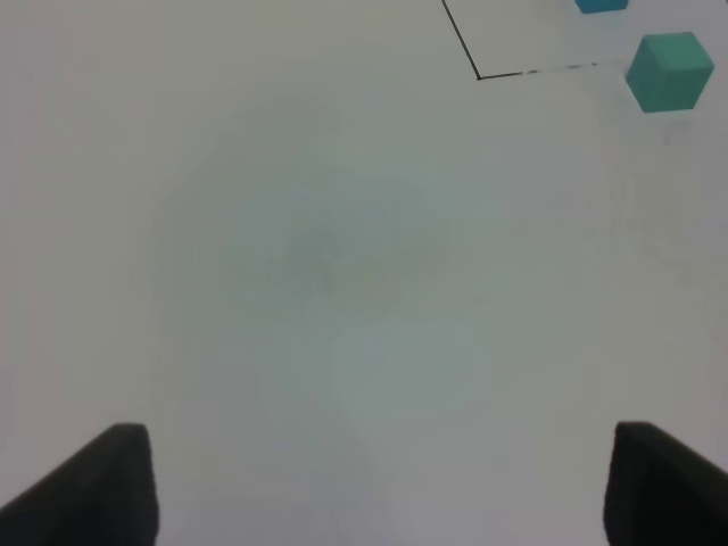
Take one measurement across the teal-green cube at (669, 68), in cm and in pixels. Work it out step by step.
Physical size ≈ 5.5 cm
Edges: (667, 34), (672, 109)
Size in the image = √((672 - 667)² + (109 - 34)²) = 75 px
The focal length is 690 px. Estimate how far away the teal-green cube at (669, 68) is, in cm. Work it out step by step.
Depth = focal length × physical size / size in the image = 690 × 5.5 / 75 = 50.6 cm
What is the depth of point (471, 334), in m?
0.406
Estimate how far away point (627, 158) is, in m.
0.502
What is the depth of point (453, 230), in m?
0.452
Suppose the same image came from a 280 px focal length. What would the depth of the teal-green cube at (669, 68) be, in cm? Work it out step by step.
Depth = focal length × physical size / size in the image = 280 × 5.5 / 75 = 20.5 cm
